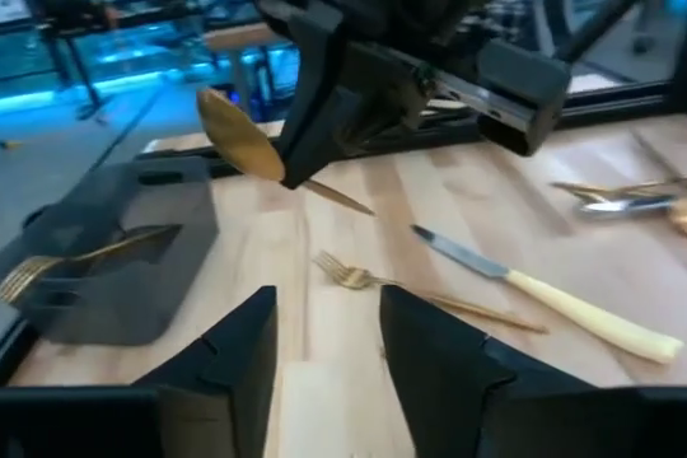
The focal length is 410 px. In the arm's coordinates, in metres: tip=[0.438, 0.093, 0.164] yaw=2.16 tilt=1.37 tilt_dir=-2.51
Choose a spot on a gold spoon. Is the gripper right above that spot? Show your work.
Gold spoon: pixel (243, 146)
Where the gripper would land: below the picture
Error right in the picture: about -0.030 m
Error up in the picture: about 0.092 m
Picture right, in the arm's axes = (cos(yaw), sin(yaw)) = (cos(2.16), sin(2.16)) = (-0.556, 0.831)
Picture up, in the arm's axes = (-sin(yaw), cos(yaw)) = (-0.831, -0.556)
Move = error right * picture right + error up * picture up = -0.030 * (-0.556, 0.831) + 0.092 * (-0.831, -0.556) = (-0.060, -0.076) m
Goal = tip + move = (0.438, 0.093) + (-0.060, -0.076) = (0.378, 0.017) m
Length of the move = sqrt((-0.060)^2 + (-0.076)^2) = 0.097 m
Lined up (within 0.02 m)? 0.097 >= 0.02, so no
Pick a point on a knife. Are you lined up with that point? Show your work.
Knife: pixel (648, 344)
Where the gripper would land: below the picture
Error right in the picture: about 0.195 m
Error up in the picture: about 0.105 m
Picture right, in the arm's axes = (cos(yaw), sin(yaw)) = (cos(2.16), sin(2.16)) = (-0.556, 0.831)
Picture up, in the arm's axes = (-sin(yaw), cos(yaw)) = (-0.831, -0.556)
Move = error right * picture right + error up * picture up = 0.195 * (-0.556, 0.831) + 0.105 * (-0.831, -0.556) = (-0.196, 0.104) m
Goal = tip + move = (0.438, 0.093) + (-0.196, 0.104) = (0.242, 0.197) m
Length of the move = sqrt((-0.196)^2 + 0.104^2) = 0.222 m
Lined up (within 0.02 m)? 0.222 >= 0.02, so no
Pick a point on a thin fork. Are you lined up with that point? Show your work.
Thin fork: pixel (354, 277)
Where the gripper would land: below the picture
Error right in the picture: about 0.017 m
Error up in the picture: about 0.205 m
Picture right, in the arm's axes = (cos(yaw), sin(yaw)) = (cos(2.16), sin(2.16)) = (-0.556, 0.831)
Picture up, in the arm's axes = (-sin(yaw), cos(yaw)) = (-0.831, -0.556)
Move = error right * picture right + error up * picture up = 0.017 * (-0.556, 0.831) + 0.205 * (-0.831, -0.556) = (-0.180, -0.100) m
Goal = tip + move = (0.438, 0.093) + (-0.180, -0.100) = (0.258, -0.007) m
Length of the move = sqrt((-0.180)^2 + (-0.100)^2) = 0.206 m
Lined up (within 0.02 m)? 0.206 >= 0.02, so no
